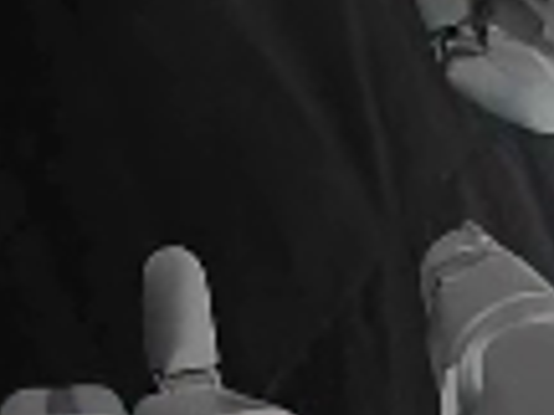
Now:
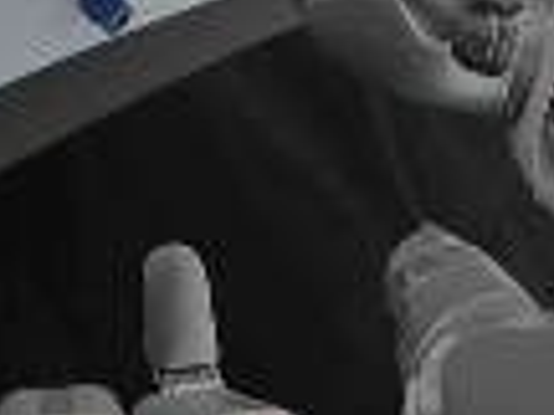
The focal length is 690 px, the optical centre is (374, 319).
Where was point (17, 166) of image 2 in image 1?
out of view
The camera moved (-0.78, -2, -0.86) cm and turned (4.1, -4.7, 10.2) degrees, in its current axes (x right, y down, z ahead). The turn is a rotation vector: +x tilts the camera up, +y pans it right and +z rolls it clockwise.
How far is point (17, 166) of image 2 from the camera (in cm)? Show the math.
Match in image 1: out of view, so can't triangulate
Depth by eye ≈ 37.6 cm
